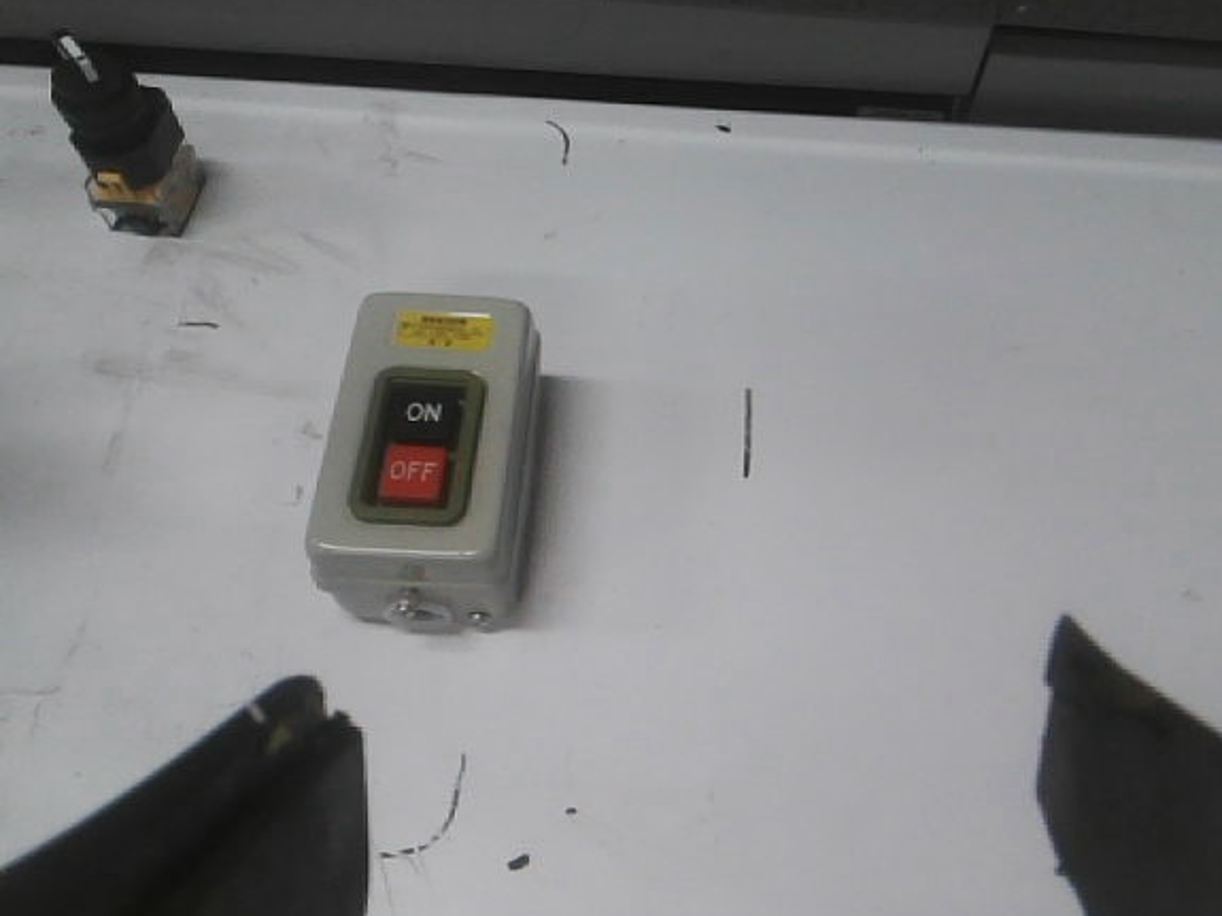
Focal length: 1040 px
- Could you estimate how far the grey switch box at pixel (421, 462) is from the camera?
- 30.6 centimetres.
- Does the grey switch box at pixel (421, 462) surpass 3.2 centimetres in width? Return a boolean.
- True
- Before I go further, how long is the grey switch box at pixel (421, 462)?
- 10.6 centimetres.
